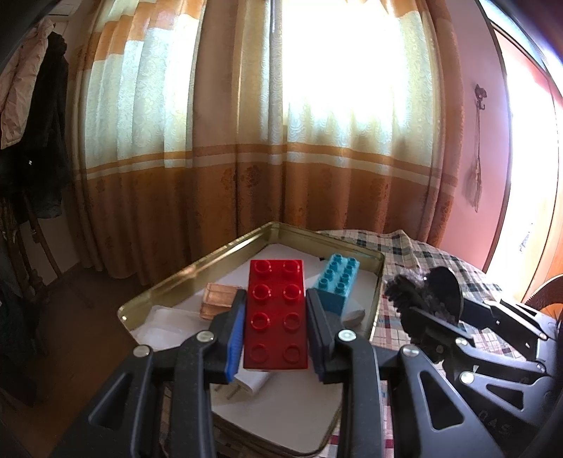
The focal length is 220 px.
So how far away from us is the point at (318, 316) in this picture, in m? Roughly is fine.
The point at (318, 316) sits about 0.09 m away.
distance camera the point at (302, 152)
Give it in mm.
That's 646 mm.
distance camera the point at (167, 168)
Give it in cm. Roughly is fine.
About 74 cm.
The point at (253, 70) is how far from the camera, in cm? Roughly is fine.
57 cm, roughly.
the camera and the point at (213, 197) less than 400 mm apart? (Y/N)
N
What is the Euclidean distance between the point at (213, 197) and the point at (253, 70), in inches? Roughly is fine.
Approximately 19 in.
